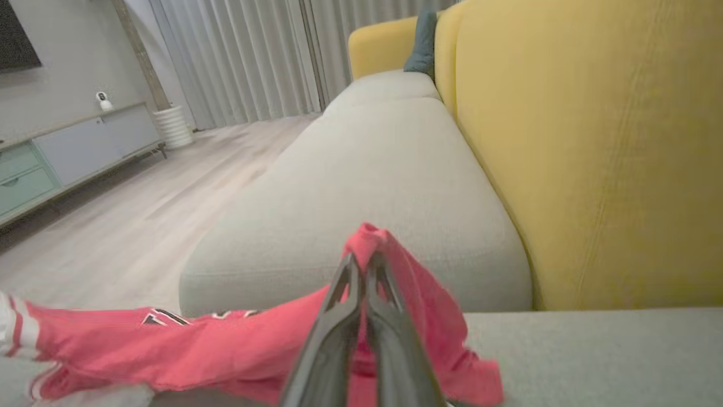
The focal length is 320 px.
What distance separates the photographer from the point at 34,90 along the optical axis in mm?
2173

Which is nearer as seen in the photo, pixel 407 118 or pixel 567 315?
pixel 567 315

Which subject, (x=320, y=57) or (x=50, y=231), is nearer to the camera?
(x=50, y=231)

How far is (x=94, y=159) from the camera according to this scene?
2190 millimetres

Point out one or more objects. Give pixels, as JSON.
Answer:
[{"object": "red-and-white fabric jersey", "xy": [225, 352]}]

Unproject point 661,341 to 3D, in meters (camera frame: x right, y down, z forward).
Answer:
(0.236, 0.107, 0.229)

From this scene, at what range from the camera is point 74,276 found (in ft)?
4.069

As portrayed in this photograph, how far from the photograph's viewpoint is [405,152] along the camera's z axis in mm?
737

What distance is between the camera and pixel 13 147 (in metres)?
1.719

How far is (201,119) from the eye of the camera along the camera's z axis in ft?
12.585

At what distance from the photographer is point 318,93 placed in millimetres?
3506

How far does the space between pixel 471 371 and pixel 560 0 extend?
17.00 inches

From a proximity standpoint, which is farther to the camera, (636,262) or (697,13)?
(636,262)

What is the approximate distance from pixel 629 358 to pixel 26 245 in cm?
250.8

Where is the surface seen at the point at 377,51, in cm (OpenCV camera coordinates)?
(12.0, -111.4, 244.7)

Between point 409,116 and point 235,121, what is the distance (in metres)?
3.244

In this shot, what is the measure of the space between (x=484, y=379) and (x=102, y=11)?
12.749 feet

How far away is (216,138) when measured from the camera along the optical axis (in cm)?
326.5
